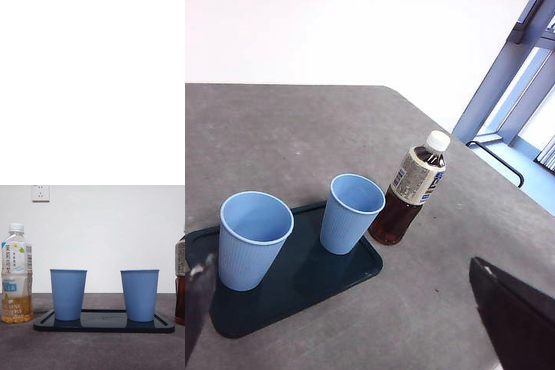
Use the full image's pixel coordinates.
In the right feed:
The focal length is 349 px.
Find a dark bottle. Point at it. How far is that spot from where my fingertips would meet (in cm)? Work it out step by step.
Where the fingertips would meet: pixel (346, 269), depth ≈ 12.3 cm
Dark bottle: pixel (411, 193), depth ≈ 54.8 cm
Forward = object depth - fingertip depth = 54.8 - 12.3 = 42.5 cm
Right of the fingertips ≈ 10.5 cm
Down from the fingertips ≈ -1.7 cm
Distance = √(forward² + right² + down²) = √(42.5² + 10.5² + (-1.7)²) = 43.8 cm
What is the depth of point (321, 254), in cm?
53.6
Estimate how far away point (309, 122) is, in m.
0.831
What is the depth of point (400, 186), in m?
0.556
